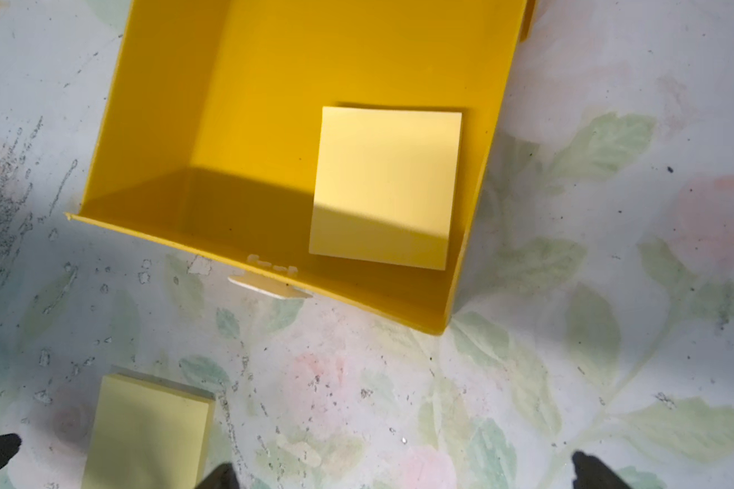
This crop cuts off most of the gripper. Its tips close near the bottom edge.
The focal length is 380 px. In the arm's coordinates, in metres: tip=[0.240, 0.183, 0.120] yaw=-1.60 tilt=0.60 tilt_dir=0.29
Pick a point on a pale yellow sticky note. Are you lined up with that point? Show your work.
Pale yellow sticky note: at (386, 153)
Going straight down, the gripper lands at: (452, 384)
Error right in the picture ≈ -0.033 m
Error up in the picture ≈ 0.116 m
Picture right, in the arm's axes = (cos(yaw), sin(yaw)) = (cos(-1.60), sin(-1.60)) = (-0.029, -1.000)
Picture up, in the arm's axes = (-sin(yaw), cos(yaw)) = (1.000, -0.029)
Move = error right × picture right + error up × picture up = -0.033 × (-0.029, -1.000) + 0.116 × (1.000, -0.029) = (0.117, 0.030) m
Target = tip + move = (0.240, 0.183) + (0.117, 0.030) = (0.357, 0.213) m
Length of the move = √(0.117² + 0.030²) = 0.121 m
Lined up (within 0.02 m)? 0.121 ≥ 0.02, so no
